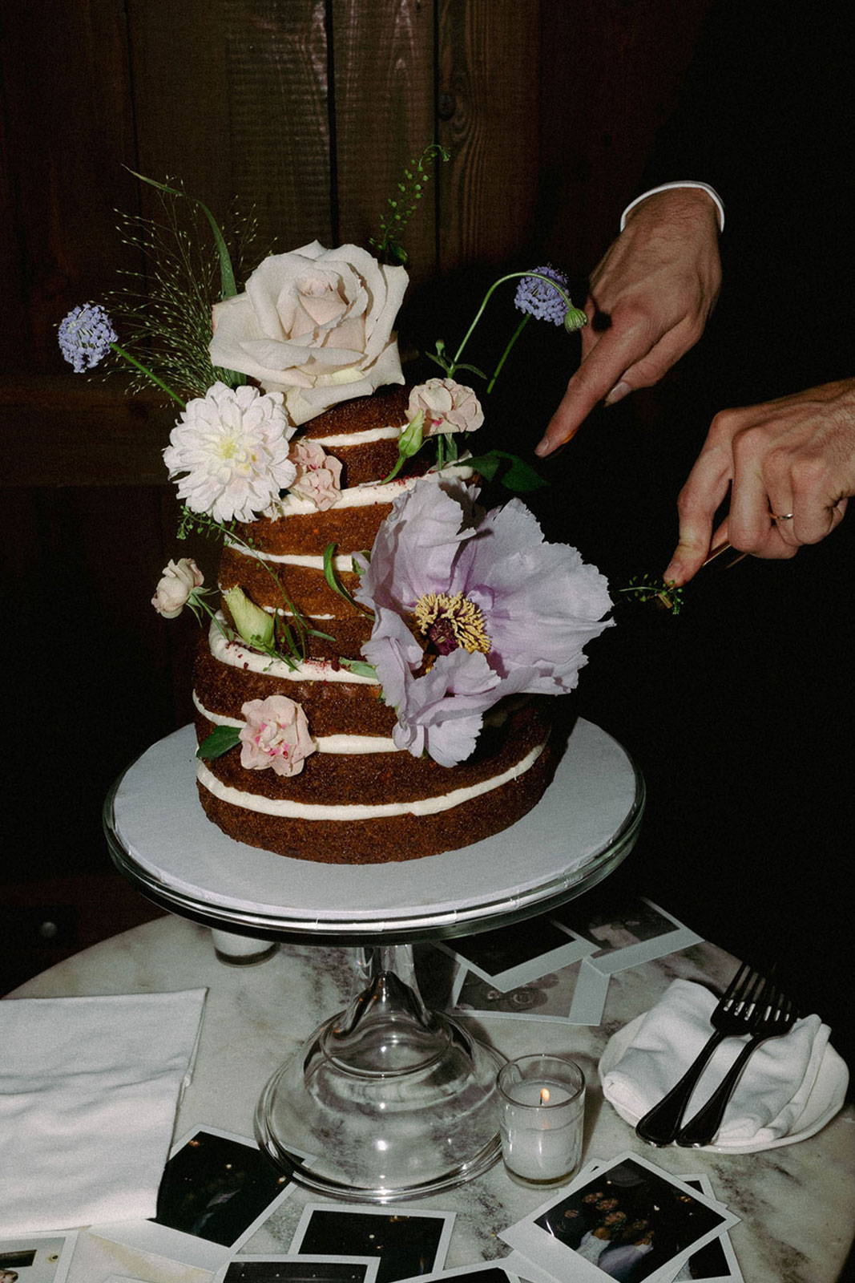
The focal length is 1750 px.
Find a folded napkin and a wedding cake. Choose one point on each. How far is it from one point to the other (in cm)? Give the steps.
Folded napkin: at (683, 1042), depth ~ 107.5 cm
Wedding cake: at (358, 575), depth ~ 97.8 cm
Gap across the image ~ 34.4 cm
Depth gap = 107.5 - 97.8 = 9.7 cm
Total distance = sqrt(gap across the image**2 + depth gap**2) = sqrt(34.4**2 + 9.7**2) = 35.7 cm
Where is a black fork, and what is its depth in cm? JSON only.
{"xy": [724, 1026], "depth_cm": 107.6}
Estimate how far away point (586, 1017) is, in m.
1.14
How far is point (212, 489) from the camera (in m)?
0.93
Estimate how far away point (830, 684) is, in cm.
124.7
